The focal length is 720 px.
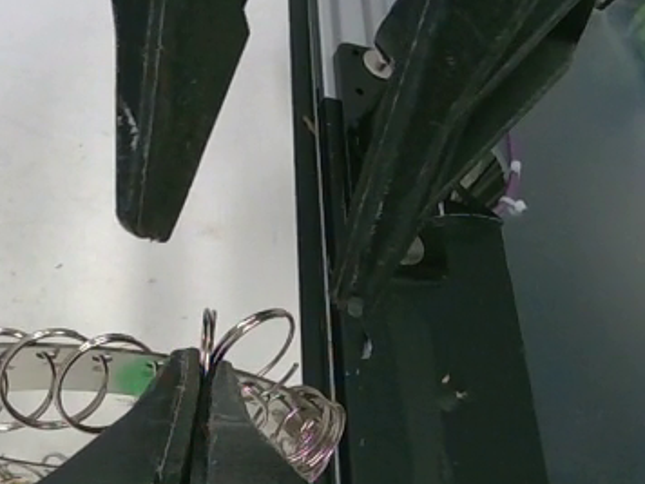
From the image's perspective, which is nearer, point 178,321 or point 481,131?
point 481,131

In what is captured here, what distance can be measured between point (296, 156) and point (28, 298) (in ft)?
0.700

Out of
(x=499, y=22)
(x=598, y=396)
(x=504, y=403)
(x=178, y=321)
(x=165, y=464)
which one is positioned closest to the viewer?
(x=165, y=464)

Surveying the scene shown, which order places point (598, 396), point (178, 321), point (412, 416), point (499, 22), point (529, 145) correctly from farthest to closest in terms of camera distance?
point (529, 145) > point (598, 396) > point (412, 416) > point (178, 321) > point (499, 22)

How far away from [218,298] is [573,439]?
249 millimetres

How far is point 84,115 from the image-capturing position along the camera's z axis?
0.452 metres

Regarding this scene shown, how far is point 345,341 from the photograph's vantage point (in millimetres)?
448

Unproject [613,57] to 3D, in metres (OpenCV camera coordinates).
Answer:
(0.270, -0.172, 0.721)

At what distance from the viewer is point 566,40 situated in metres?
0.151

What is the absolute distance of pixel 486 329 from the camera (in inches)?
19.37

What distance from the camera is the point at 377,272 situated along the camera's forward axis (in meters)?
0.138

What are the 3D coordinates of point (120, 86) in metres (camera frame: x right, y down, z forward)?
(-0.041, -0.031, 0.141)

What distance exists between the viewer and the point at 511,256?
0.538 meters

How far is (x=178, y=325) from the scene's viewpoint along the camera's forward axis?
0.406 meters

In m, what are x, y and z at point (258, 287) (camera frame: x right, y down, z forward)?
(-0.040, 0.028, 0.441)

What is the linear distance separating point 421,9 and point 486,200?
0.443 metres

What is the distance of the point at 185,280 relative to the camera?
0.423m

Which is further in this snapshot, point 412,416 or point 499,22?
point 412,416

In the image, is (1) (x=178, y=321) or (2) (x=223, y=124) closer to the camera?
(1) (x=178, y=321)

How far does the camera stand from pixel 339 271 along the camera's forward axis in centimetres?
14.0

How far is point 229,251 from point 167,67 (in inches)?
12.35

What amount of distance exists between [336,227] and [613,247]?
23.5 centimetres

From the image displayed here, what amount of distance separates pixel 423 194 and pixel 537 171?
49.2 centimetres
